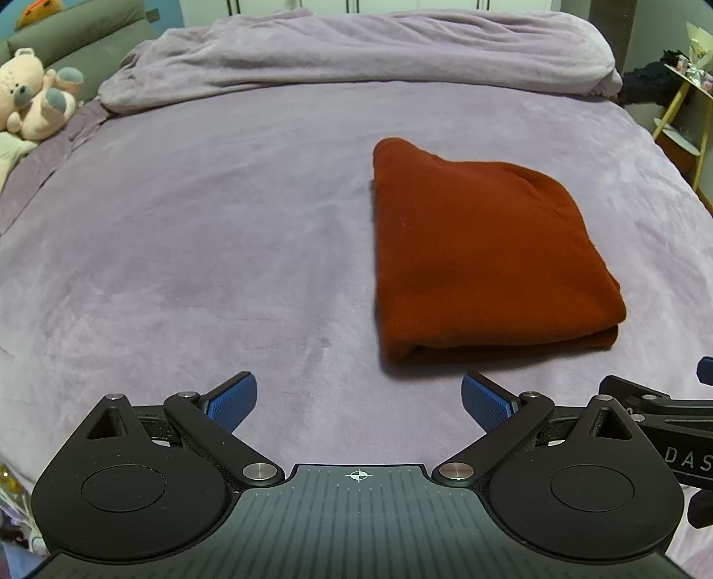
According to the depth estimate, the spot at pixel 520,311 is 22.3cm from the camera.
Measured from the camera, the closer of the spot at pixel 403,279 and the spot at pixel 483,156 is the spot at pixel 403,279.
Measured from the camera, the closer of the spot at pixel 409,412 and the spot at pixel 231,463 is the spot at pixel 231,463.
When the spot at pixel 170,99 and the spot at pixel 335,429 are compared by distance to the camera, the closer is the spot at pixel 335,429.
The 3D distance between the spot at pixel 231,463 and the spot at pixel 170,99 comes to 94.3cm.
